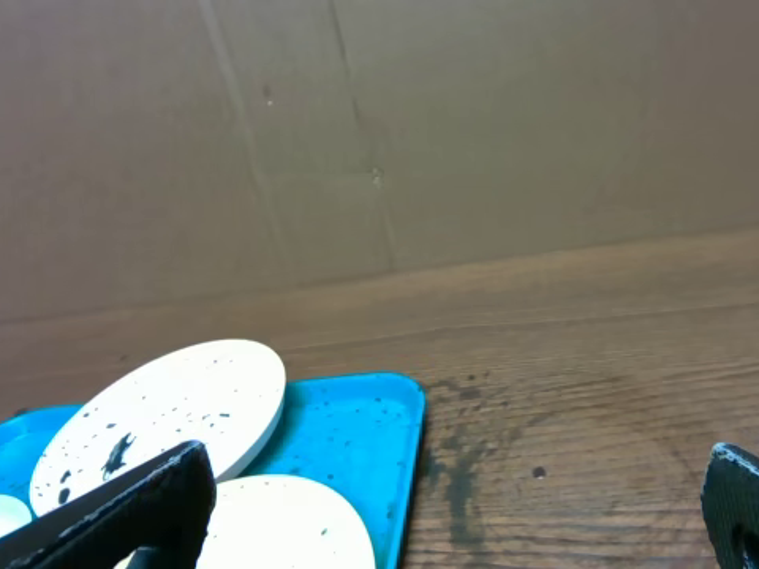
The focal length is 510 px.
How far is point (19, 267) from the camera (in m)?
0.713
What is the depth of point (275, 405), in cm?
38.0
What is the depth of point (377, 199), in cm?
61.7
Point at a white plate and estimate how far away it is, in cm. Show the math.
Location: (204, 395)
Endpoints: (50, 442), (281, 398)
Span in pixels = √((281 − 50)² + (442 − 398)²) = 235 px
Real span ≈ 18.6 cm
Depth = focal length × real span / span in pixels = 510 × 18.6 / 235 = 40.4 cm
